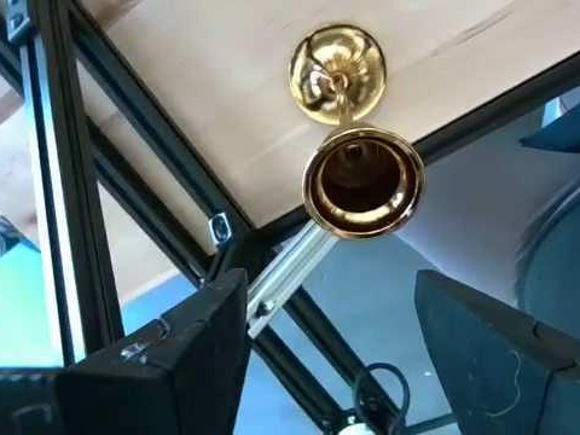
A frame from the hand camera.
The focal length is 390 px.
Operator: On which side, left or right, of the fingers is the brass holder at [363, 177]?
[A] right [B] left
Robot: A
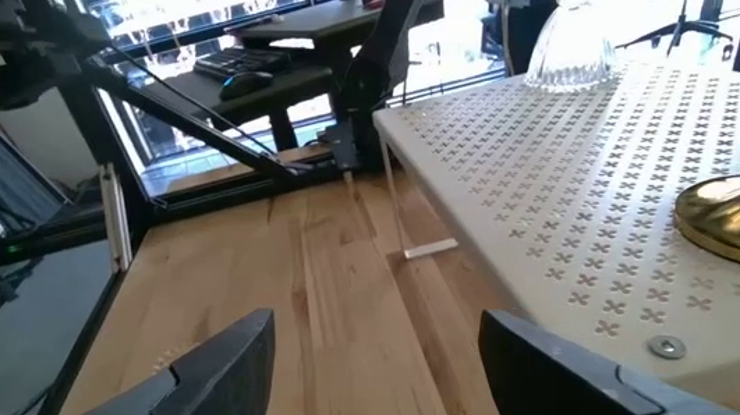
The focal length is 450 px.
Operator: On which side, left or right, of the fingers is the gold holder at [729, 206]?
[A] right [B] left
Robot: A
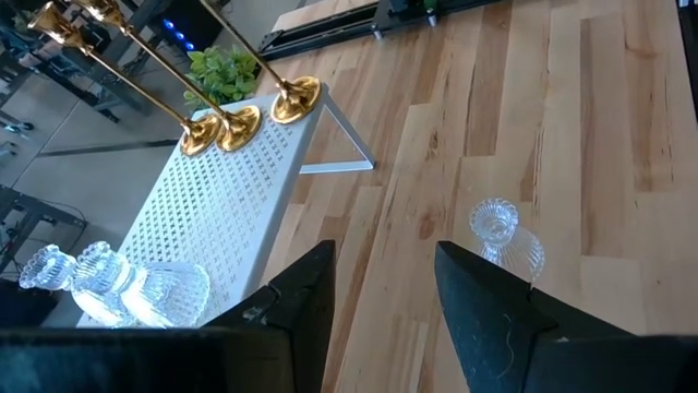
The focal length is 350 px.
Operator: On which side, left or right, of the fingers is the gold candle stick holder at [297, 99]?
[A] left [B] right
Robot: A
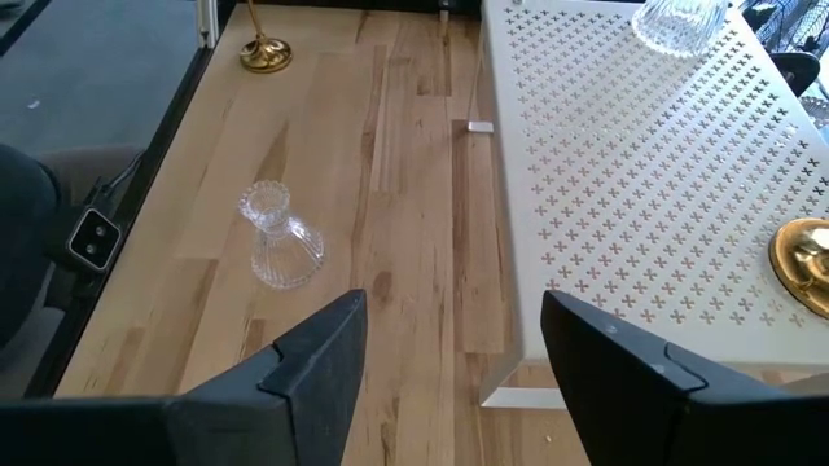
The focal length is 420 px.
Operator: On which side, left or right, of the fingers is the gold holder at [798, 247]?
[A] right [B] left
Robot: A
